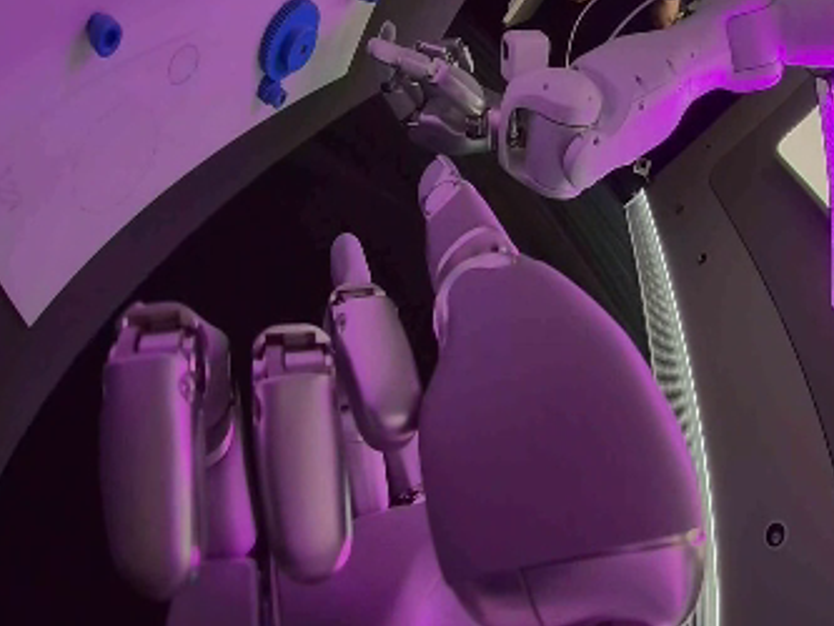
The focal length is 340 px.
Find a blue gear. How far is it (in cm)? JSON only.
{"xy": [289, 41], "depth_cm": 22.4}
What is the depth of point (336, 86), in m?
0.422
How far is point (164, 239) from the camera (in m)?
0.260
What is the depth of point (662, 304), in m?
1.985
